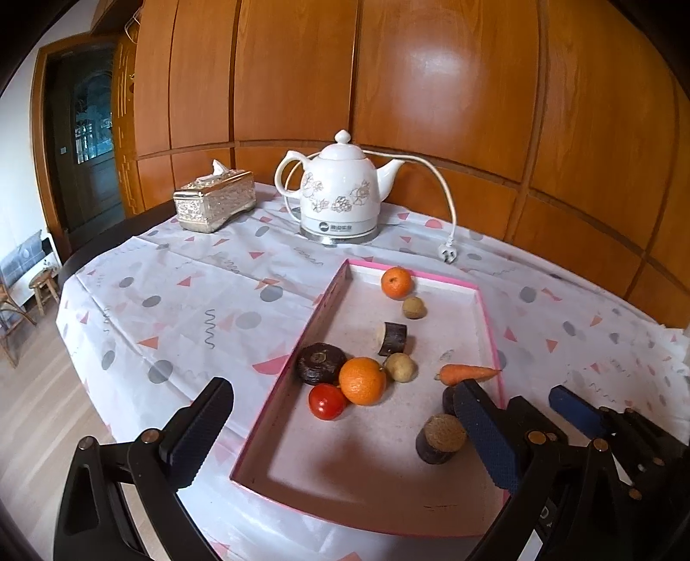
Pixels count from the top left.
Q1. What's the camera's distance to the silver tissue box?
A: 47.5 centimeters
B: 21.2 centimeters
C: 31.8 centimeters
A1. A

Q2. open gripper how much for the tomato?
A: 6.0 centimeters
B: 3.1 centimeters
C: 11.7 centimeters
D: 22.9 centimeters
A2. B

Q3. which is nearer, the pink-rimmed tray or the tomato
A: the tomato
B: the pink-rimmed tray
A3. A

